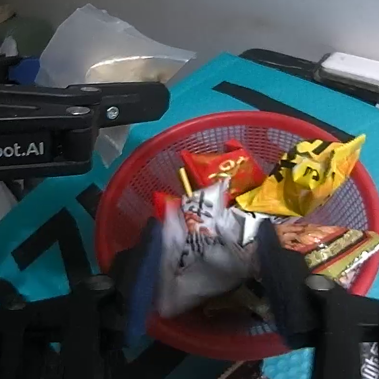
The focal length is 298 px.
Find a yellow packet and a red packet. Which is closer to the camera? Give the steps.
Yellow packet: at (313, 175), depth ~ 15.0 cm
Red packet: at (226, 170), depth ~ 19.9 cm
Compare the depths: 15.0 < 19.9
Answer: yellow packet
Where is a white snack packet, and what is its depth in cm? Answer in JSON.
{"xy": [201, 238], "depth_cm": 15.6}
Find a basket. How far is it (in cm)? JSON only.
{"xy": [105, 219], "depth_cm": 17.6}
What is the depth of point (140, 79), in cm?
13.5
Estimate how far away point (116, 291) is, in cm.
6.8
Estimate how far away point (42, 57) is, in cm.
13.6
